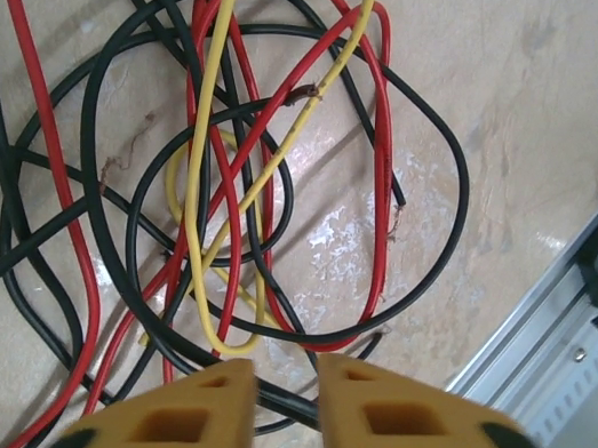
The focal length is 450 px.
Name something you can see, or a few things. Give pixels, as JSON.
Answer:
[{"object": "cables", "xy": [260, 169]}]

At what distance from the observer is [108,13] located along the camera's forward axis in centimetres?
12.1

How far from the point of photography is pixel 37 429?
14.0 cm

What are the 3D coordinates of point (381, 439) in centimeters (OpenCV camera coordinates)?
(1.1, 2.9, 6.1)

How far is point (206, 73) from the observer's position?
0.110 m

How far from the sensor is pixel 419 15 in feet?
0.566

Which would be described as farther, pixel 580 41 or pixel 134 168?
pixel 580 41

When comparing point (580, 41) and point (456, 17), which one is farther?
point (580, 41)

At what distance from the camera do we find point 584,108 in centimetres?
24.0

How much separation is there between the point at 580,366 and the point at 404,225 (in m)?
0.208

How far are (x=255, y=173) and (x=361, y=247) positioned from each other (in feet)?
0.199

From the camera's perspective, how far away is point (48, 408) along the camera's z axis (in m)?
0.144

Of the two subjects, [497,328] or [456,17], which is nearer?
[456,17]

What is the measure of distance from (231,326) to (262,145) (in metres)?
0.069

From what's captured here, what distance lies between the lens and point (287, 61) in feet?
0.497

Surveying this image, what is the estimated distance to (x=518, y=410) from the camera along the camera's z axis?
11.45 inches

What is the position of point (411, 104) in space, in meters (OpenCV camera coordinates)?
(0.046, -0.049, 0.183)

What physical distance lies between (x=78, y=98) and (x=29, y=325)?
0.071 metres
